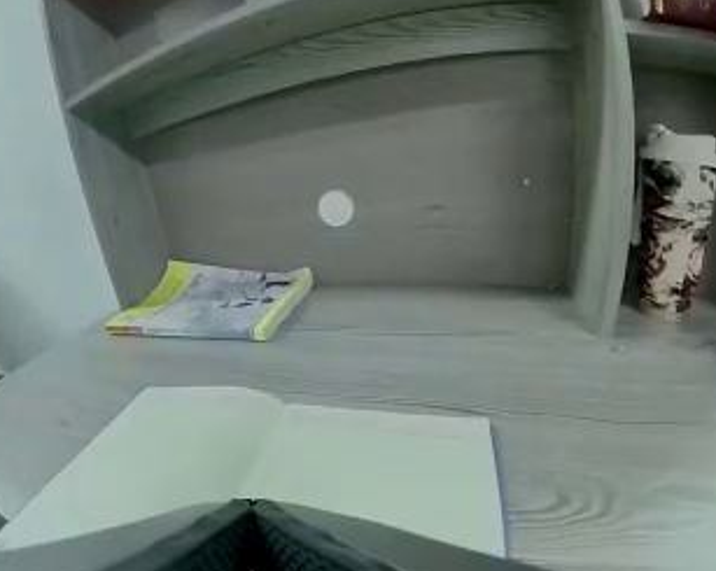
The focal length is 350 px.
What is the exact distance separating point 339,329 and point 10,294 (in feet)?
3.456

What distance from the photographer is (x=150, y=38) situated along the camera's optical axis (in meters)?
0.420

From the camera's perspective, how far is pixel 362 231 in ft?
1.603

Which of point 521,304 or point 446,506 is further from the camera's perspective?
point 521,304

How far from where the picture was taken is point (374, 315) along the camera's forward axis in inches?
16.19

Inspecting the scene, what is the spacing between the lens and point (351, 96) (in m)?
0.425

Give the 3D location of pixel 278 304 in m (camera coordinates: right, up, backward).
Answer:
(-0.094, -0.022, -0.414)

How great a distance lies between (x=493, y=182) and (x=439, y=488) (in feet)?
1.178

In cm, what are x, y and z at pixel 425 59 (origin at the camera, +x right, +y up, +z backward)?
(8.6, 25.5, -38.4)

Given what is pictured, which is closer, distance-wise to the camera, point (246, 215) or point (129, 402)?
point (129, 402)

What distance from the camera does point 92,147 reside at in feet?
1.309

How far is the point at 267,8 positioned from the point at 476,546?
0.426m

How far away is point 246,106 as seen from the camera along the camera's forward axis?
448mm

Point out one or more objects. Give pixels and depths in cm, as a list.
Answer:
- notebook (290, 460): 20.3 cm

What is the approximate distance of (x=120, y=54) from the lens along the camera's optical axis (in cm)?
43.2

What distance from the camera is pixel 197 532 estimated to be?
7.0cm

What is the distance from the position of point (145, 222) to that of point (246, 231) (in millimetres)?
172

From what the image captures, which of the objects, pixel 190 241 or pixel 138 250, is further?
pixel 190 241
